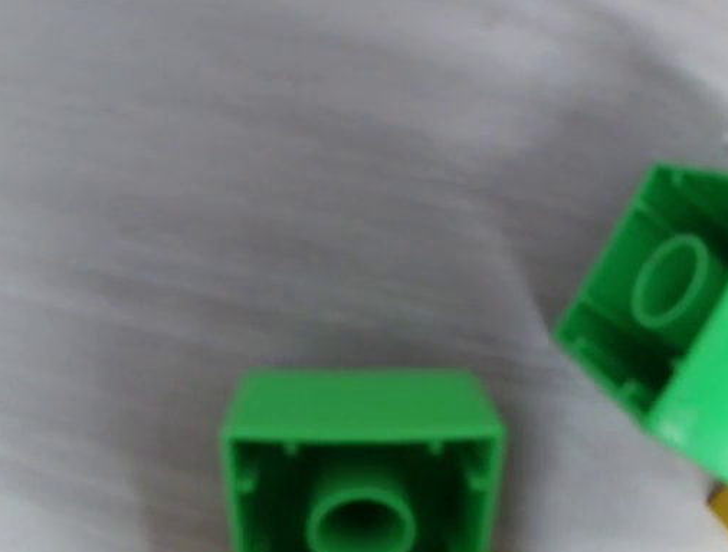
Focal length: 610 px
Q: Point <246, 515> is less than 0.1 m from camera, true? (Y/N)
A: Y
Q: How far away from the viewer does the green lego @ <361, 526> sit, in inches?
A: It's about 2.8 in away.
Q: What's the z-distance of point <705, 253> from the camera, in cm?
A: Around 6.1 cm.
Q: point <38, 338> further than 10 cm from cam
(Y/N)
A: N
